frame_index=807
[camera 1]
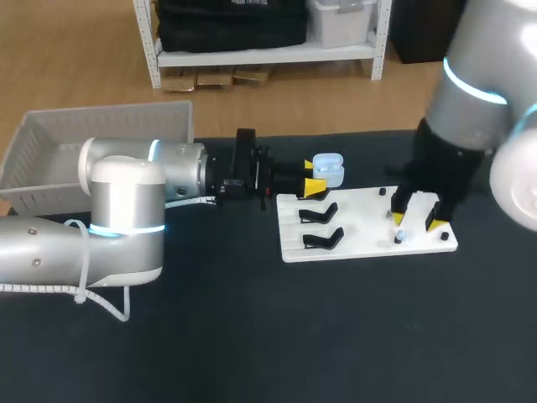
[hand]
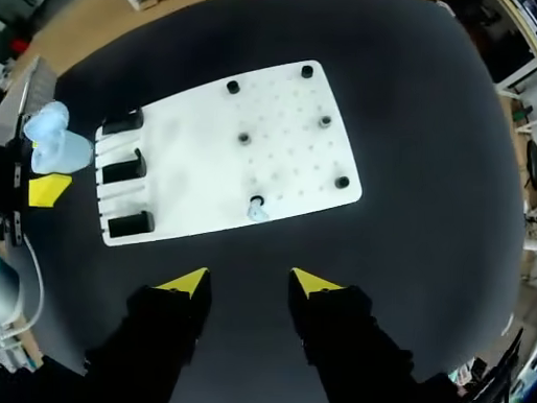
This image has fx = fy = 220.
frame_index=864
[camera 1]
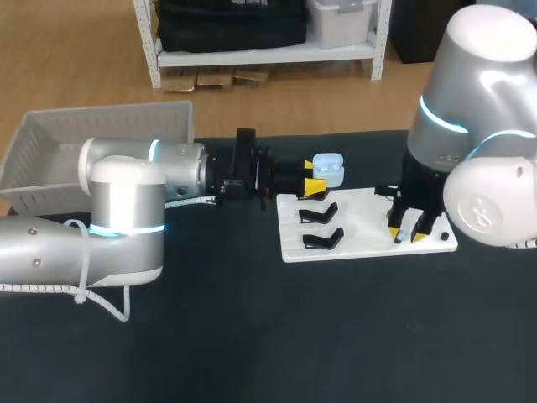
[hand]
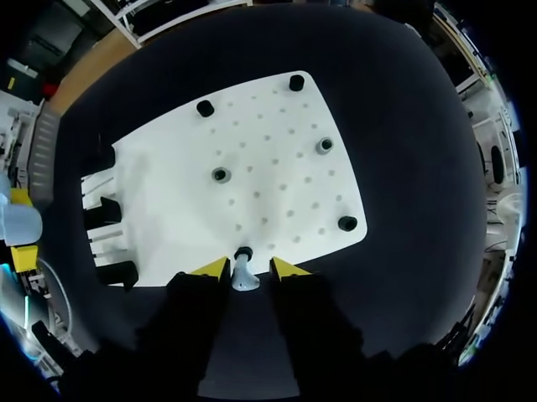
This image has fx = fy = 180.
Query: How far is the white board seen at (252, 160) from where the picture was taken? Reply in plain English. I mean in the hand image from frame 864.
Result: I'd estimate 13.4 centimetres.
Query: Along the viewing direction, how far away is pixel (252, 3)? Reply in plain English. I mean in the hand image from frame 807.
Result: Around 22.3 centimetres.
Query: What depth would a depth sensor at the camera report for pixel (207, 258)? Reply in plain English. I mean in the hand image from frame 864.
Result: It's about 13.2 centimetres away.
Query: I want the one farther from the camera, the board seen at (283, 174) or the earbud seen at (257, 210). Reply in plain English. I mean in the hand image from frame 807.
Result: That's the board.
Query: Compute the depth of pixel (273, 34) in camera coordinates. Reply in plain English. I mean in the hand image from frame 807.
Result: It's about 21.8 centimetres away.
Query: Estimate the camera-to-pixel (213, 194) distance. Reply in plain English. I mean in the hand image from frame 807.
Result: The camera is 20.9 centimetres from pixel (213, 194).
